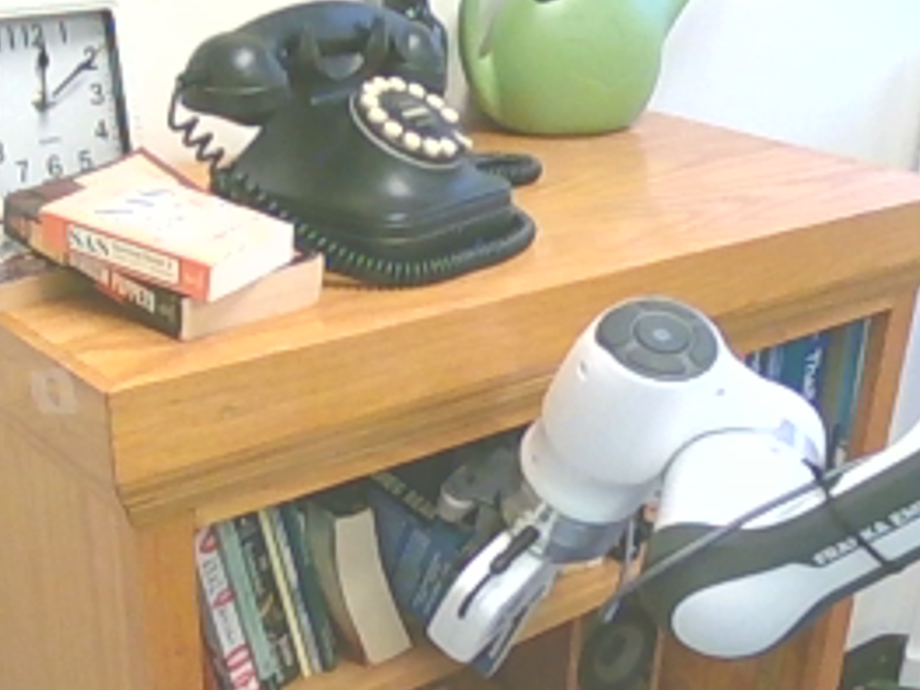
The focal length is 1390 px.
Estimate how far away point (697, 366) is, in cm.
79.3
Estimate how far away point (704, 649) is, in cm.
80.7
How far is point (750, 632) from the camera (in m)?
0.786
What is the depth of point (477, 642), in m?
0.918
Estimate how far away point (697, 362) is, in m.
0.794
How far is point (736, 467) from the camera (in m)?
0.809
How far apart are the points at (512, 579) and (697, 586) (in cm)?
15.7
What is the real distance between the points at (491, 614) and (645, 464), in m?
0.145
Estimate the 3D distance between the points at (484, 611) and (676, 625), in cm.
14.7
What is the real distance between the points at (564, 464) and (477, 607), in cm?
11.5
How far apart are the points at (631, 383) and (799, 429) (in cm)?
11.8
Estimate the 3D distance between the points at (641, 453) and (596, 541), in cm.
9.2
